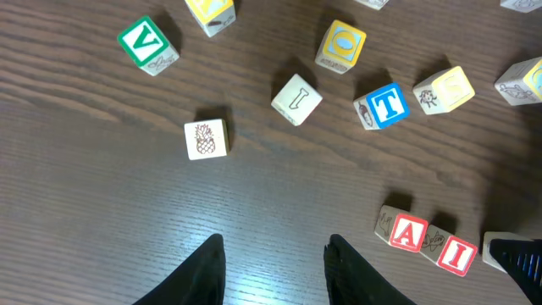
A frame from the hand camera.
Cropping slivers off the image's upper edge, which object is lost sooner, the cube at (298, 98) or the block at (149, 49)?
the block
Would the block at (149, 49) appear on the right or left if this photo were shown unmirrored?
left
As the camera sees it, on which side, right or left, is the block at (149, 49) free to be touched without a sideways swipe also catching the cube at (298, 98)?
left
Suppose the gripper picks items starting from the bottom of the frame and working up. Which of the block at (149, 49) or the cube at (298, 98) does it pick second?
the block
